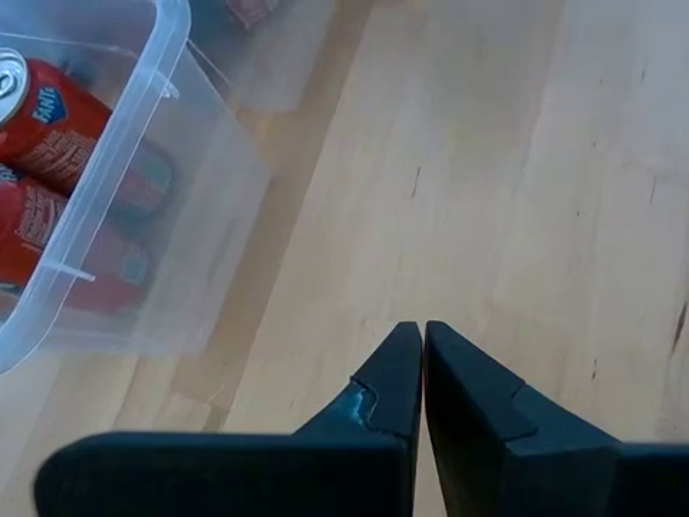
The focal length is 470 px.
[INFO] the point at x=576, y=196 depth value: 0.277 meters
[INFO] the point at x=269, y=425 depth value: 0.283 meters
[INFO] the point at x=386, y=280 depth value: 0.292 meters
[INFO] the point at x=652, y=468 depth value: 0.033 meters
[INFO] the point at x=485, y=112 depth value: 0.310 meters
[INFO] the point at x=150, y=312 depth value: 0.268 meters
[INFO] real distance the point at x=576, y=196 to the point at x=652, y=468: 0.277 meters
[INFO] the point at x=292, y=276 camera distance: 0.309 meters
